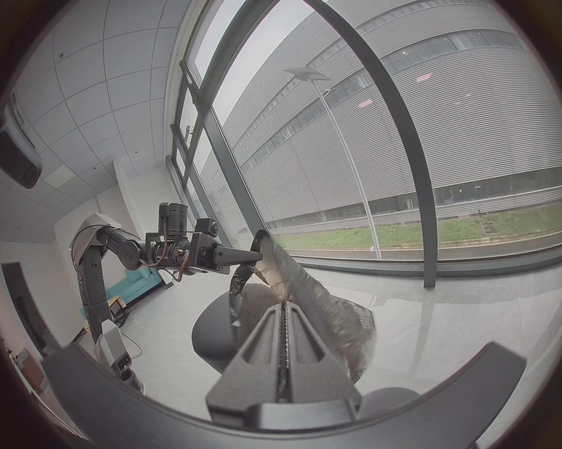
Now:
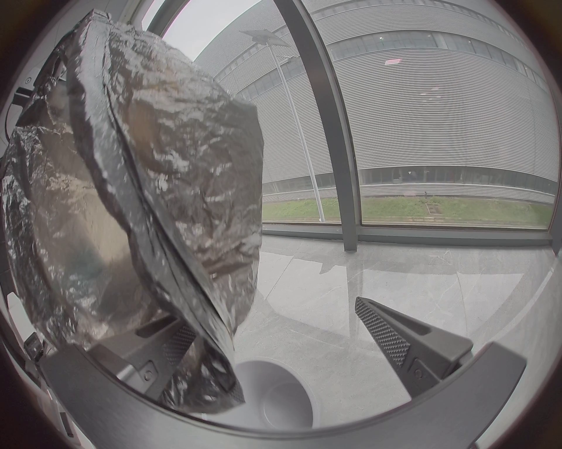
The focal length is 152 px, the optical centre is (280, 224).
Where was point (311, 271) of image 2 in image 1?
[396, 308]
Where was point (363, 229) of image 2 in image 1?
[440, 265]
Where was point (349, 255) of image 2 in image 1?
[428, 292]
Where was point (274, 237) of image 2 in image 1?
[350, 274]
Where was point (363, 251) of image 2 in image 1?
[441, 287]
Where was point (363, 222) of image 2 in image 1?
[439, 258]
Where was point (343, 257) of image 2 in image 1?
[423, 293]
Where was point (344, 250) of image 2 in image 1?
[423, 287]
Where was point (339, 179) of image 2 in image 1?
[425, 223]
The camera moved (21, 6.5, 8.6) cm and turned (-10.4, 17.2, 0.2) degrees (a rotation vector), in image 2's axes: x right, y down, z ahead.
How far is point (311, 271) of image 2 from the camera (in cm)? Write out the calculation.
Same point in image 1: (396, 308)
Lens distortion: too large to triangulate
Depth by eye ≈ 69.5 cm
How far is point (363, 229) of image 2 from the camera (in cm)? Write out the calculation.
Same point in image 1: (440, 265)
Lens distortion: too large to triangulate
Depth by eye ≈ 73.0 cm
